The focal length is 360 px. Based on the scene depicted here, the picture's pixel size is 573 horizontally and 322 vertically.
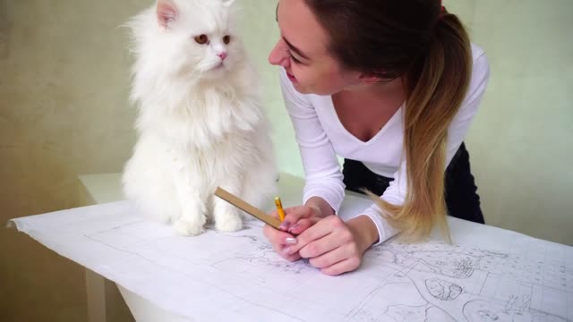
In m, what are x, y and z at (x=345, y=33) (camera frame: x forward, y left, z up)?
(0.53, -0.09, 0.19)

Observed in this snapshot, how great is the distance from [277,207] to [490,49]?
4.30 feet

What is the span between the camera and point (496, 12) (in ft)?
4.75

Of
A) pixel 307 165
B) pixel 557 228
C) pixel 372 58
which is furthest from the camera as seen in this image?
pixel 557 228

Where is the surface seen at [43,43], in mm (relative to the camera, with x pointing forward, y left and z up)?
(984, 662, 321)

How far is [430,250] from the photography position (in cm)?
68

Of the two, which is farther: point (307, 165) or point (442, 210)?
point (307, 165)

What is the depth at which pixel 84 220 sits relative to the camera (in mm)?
746

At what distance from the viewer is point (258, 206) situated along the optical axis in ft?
2.70

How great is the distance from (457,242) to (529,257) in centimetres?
12

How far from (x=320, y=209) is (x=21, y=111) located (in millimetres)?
848

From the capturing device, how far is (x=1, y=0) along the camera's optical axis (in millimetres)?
894

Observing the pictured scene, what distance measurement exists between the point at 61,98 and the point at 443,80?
101 cm

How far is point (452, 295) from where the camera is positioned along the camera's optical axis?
52cm

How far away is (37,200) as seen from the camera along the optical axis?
104cm

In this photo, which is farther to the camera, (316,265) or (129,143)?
(129,143)

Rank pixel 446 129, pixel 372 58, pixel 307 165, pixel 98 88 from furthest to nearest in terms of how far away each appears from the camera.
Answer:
pixel 98 88 > pixel 307 165 > pixel 446 129 > pixel 372 58

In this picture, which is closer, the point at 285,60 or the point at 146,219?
the point at 285,60

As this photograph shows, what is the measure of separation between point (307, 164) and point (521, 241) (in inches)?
19.4

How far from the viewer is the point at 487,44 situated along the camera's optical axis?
150cm

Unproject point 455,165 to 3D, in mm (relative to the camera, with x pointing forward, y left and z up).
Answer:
(1029, -481, -11)

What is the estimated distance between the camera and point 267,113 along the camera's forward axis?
2.77 ft

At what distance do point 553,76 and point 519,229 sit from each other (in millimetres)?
637
